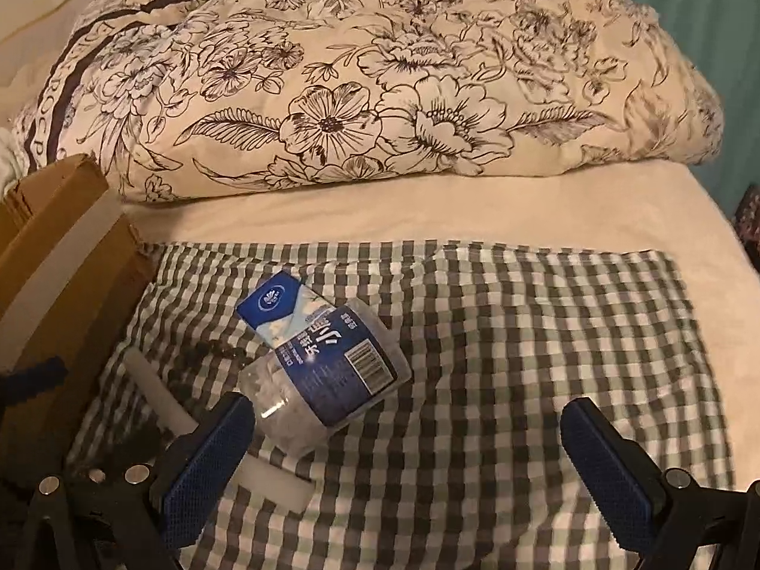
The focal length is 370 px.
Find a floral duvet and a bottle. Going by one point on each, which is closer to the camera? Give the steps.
Floral duvet: at (327, 68), depth ≈ 32.9 cm
Bottle: at (318, 381), depth ≈ 18.3 cm
Depths: 18.3 < 32.9
Answer: bottle
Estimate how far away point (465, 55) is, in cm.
32.7
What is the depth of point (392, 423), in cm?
21.7
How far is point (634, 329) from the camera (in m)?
0.228
